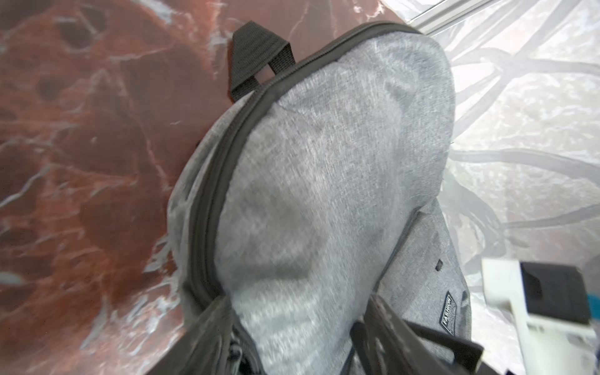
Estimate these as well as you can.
How far is the grey backpack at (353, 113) from where the fingertips are?
4.1 inches, roughly.
